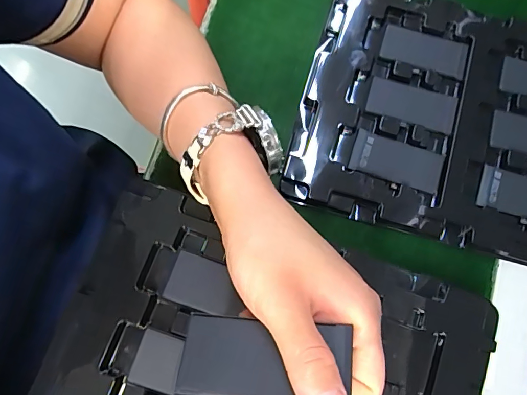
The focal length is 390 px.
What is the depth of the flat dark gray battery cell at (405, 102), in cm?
34.2
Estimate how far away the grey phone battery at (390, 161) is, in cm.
33.0
